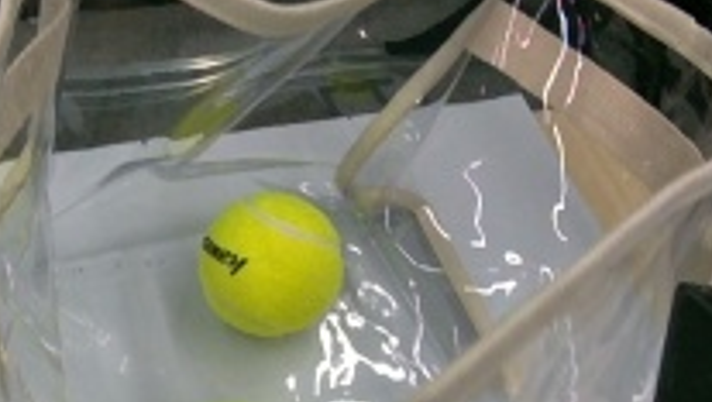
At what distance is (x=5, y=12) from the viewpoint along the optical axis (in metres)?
0.18

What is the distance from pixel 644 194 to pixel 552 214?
0.403ft

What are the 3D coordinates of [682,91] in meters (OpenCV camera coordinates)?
(0.127, -0.042, 0.317)

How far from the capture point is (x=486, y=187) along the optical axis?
0.45 m

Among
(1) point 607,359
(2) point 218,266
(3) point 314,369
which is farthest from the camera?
(1) point 607,359

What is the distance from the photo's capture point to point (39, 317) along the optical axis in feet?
1.09

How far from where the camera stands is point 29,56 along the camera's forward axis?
0.22 m

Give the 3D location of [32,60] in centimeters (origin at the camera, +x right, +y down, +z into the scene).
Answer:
(-10.1, -4.4, 22.6)

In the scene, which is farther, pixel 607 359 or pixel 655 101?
pixel 607 359

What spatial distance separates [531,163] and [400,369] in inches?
6.63

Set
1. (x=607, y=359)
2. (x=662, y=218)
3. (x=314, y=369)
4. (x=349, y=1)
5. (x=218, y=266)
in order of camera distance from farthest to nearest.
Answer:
(x=607, y=359) → (x=314, y=369) → (x=218, y=266) → (x=349, y=1) → (x=662, y=218)

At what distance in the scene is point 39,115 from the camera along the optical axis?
0.25 metres

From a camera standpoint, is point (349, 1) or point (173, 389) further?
point (173, 389)

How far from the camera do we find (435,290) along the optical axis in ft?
1.33

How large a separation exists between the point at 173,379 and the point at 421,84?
7.13 inches

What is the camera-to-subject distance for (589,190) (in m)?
0.36

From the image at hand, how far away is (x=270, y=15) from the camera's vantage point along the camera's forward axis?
23.0cm

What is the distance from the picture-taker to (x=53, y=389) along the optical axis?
12.51 inches

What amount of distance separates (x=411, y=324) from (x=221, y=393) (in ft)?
0.35

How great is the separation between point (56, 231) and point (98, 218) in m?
0.02

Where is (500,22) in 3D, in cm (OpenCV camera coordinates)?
(6.2, -7.8, 34.7)

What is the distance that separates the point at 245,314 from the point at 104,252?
0.309 ft

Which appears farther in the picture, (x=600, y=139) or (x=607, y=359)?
(x=607, y=359)
